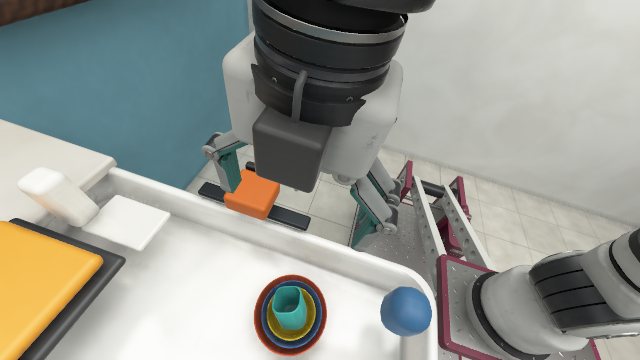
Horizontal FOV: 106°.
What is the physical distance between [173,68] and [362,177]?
1.333 metres

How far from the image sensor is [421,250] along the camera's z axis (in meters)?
1.259

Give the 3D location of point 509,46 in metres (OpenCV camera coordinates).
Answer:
(1.040, -0.732, 1.336)

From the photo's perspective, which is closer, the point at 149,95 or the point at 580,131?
the point at 149,95

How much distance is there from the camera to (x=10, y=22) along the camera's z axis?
1.791 feet

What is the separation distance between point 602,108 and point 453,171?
0.884m

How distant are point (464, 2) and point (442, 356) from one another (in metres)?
1.667

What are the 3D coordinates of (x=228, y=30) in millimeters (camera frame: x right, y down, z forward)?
(-545, -890, 1451)

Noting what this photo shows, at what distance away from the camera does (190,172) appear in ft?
5.040

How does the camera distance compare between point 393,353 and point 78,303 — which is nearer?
point 78,303

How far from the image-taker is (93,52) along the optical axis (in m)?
0.799

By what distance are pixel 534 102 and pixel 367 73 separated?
1.967 m

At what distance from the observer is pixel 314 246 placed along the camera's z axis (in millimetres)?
541

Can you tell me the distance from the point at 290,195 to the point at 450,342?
124.8 cm

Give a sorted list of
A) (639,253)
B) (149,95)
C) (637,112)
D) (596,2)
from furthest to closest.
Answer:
(637,112) → (596,2) → (149,95) → (639,253)

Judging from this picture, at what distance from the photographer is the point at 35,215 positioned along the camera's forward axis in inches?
18.03

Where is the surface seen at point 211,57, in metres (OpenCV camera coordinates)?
(-0.614, -0.693, 1.379)

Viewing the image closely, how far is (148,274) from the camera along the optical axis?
1.802ft

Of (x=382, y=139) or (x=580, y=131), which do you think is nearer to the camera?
(x=382, y=139)

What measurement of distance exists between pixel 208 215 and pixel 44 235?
262 millimetres

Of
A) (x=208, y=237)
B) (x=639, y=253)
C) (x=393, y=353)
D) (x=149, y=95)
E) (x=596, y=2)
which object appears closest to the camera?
(x=639, y=253)

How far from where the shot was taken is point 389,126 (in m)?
0.109

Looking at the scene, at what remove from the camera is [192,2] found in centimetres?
112.5
